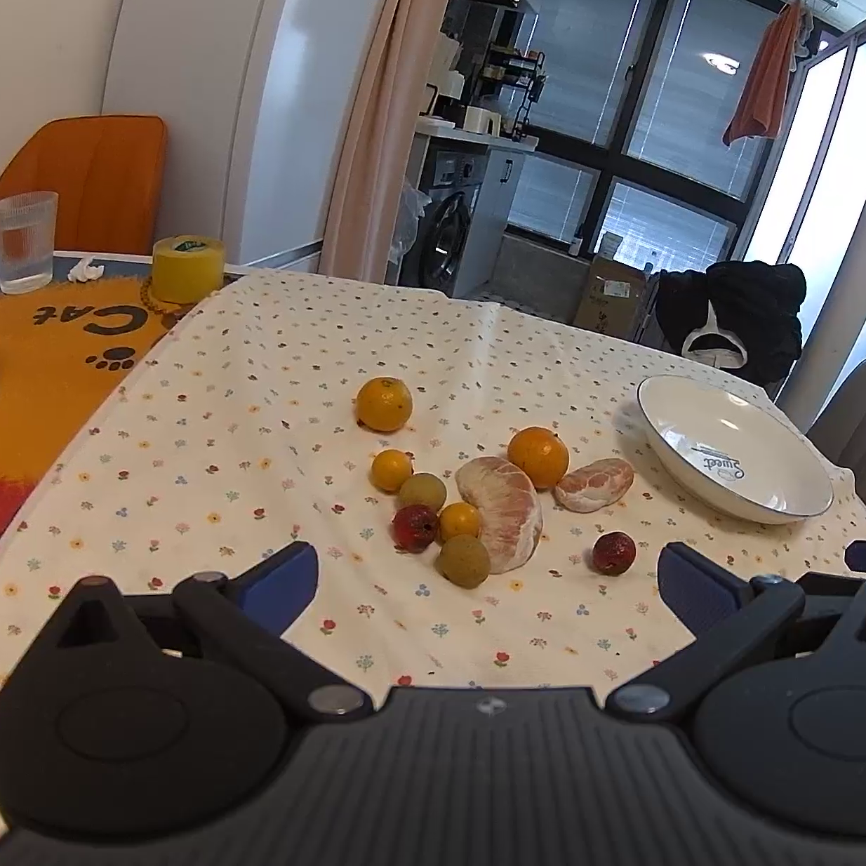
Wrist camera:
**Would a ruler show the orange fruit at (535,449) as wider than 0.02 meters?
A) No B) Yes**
B

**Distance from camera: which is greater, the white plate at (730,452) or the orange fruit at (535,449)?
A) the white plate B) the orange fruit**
A

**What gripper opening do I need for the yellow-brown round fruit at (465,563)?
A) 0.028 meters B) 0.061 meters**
A

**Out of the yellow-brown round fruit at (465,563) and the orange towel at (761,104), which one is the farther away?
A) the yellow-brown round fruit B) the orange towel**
B

